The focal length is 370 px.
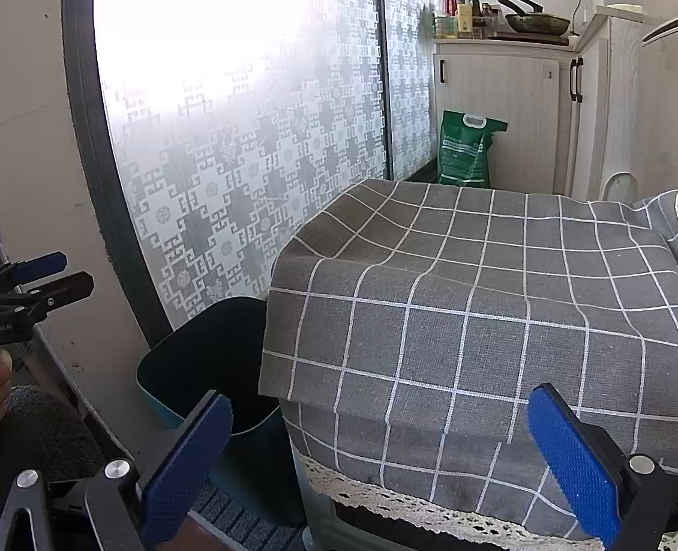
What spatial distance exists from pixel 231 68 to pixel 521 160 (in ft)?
4.05

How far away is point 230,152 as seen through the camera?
635 mm

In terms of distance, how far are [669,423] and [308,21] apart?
0.92m

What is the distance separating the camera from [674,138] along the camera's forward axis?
37.2 cm

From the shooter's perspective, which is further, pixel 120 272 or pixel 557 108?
pixel 557 108

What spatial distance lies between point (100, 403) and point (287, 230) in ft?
1.77

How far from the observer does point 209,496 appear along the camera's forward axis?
0.54 metres

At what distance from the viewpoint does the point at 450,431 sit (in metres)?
0.17

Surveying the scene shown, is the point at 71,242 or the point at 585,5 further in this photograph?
the point at 585,5

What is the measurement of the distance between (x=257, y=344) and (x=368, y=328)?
16.11 inches

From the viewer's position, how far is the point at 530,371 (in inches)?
6.26

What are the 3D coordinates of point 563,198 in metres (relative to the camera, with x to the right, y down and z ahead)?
(0.207, -0.074, 0.293)

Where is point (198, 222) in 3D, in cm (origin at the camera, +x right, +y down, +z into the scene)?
(-24.7, -9.1, 60.8)

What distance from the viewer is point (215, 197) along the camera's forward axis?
62.9 cm

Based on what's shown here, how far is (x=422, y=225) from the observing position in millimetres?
311

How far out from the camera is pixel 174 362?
485 mm

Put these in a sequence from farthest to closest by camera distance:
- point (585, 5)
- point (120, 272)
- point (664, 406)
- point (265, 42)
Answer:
point (585, 5)
point (265, 42)
point (120, 272)
point (664, 406)

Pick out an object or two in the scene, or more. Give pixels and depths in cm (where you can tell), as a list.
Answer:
- checked cloth (500,323): 17.4 cm
- lace hem (438,513)
